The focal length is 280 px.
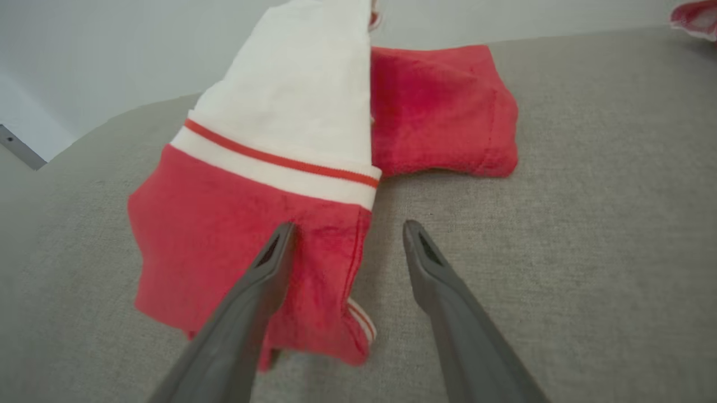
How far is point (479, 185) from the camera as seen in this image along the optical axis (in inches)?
5.81

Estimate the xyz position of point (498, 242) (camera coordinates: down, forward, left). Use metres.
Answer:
(0.019, 0.124, -0.065)

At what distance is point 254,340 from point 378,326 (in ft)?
0.190

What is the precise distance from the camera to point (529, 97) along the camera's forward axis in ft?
0.634

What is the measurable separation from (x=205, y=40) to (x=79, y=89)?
51.0 centimetres

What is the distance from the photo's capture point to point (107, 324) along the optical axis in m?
0.151

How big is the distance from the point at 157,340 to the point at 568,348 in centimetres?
18.3

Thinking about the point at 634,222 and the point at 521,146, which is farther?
the point at 521,146

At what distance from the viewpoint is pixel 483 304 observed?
0.109m

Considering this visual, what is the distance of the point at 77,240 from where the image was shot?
20.8 cm

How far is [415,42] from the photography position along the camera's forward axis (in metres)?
0.472

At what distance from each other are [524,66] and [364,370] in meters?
0.264

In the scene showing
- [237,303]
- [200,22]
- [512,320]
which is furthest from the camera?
[200,22]

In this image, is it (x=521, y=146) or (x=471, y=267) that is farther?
(x=521, y=146)

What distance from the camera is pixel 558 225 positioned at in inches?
4.83

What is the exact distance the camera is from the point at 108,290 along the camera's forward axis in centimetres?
16.6

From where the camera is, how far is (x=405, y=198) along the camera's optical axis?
0.153 m

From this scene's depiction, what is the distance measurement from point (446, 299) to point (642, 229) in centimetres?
10.7

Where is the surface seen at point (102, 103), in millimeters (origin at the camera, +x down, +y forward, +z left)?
(-279, 752, 722)

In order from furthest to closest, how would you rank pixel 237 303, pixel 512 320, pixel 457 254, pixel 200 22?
1. pixel 200 22
2. pixel 457 254
3. pixel 512 320
4. pixel 237 303

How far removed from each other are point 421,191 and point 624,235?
0.091 m

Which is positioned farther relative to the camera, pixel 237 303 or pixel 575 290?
pixel 575 290

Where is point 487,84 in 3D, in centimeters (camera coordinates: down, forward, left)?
(-6.9, 16.1, -7.8)
